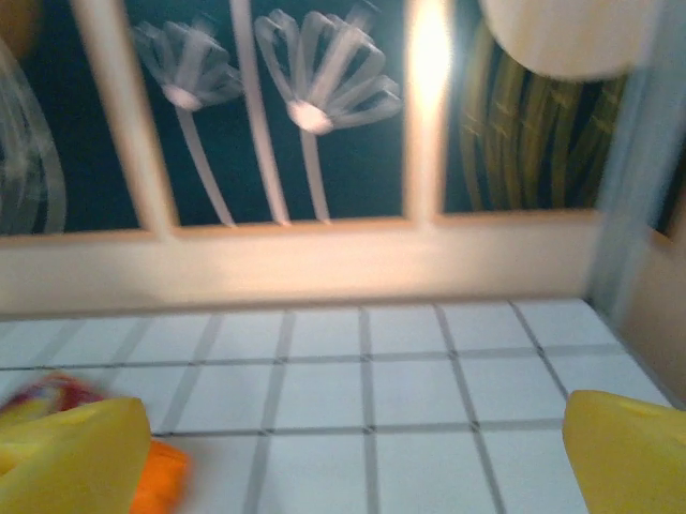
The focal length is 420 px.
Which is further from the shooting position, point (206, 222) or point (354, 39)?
point (206, 222)

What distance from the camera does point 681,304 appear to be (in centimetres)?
46.4

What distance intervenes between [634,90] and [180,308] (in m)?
0.65

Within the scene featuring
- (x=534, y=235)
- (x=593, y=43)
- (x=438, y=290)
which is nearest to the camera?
(x=593, y=43)

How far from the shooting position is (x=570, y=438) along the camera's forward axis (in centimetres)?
8.9

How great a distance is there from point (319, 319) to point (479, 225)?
0.24m

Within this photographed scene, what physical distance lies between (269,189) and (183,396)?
0.874 feet

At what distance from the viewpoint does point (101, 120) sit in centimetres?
50.5

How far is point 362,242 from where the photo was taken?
57.5 cm

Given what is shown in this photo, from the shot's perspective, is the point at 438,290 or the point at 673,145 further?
the point at 438,290

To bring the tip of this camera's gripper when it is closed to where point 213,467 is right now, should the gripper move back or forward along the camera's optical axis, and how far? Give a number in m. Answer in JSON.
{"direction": "forward", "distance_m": 0.283}

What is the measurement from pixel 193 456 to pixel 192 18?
449mm

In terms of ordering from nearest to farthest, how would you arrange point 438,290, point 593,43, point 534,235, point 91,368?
point 593,43
point 91,368
point 534,235
point 438,290

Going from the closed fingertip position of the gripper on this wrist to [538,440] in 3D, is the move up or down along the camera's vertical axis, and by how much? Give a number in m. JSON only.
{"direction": "down", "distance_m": 0.129}

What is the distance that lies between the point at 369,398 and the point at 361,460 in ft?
0.24

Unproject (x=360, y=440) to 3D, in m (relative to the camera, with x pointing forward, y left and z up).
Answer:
(0.393, -0.017, -0.167)

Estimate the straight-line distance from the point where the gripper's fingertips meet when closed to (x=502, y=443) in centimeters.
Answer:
34.9

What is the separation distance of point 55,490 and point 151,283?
0.59 metres

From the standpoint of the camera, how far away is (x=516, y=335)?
1.679ft

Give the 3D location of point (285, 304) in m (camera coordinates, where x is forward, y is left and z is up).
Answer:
(0.616, 0.083, -0.063)

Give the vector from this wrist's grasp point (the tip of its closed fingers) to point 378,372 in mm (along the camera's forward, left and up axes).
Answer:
(377, -38, -89)

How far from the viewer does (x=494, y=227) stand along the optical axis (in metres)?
0.56

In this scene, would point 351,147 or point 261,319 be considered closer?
point 351,147

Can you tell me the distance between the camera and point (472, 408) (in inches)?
16.50

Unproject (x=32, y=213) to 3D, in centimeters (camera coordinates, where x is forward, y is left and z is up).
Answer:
(56.3, 41.7, 6.4)

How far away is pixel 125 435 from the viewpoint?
8.6 centimetres

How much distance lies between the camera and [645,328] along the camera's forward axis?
1.699 ft
